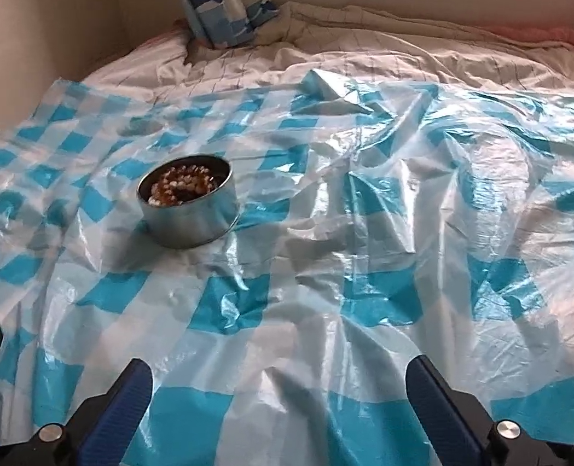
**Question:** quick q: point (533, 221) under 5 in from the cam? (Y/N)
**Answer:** N.

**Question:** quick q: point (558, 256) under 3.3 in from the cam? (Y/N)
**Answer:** N.

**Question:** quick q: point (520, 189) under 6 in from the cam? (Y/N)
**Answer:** N.

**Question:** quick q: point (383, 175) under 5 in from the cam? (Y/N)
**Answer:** N.

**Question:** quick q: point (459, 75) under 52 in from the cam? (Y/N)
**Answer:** Y.

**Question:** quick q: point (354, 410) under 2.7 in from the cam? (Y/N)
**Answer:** N.

